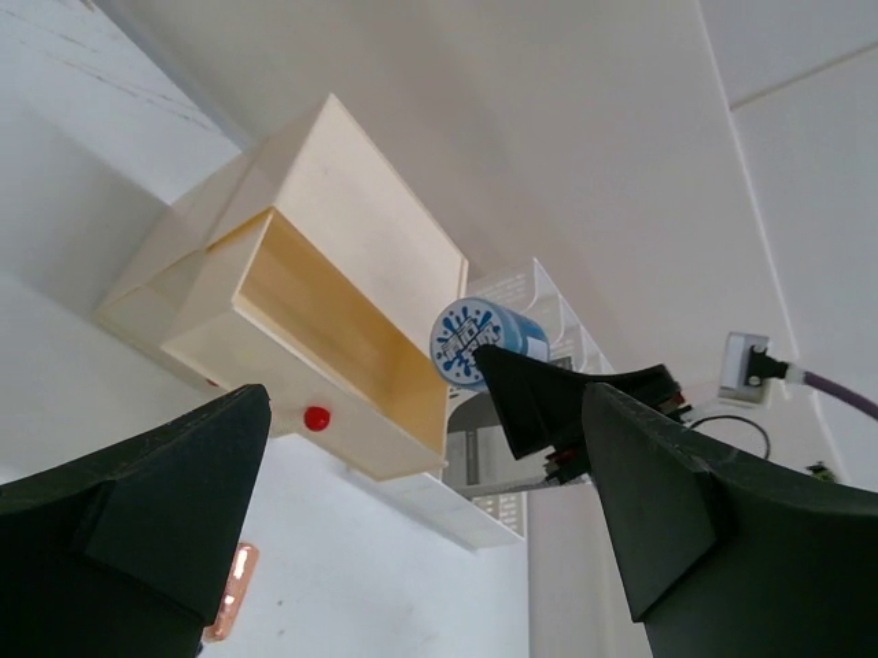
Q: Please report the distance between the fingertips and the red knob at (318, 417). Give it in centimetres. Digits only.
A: 25.6
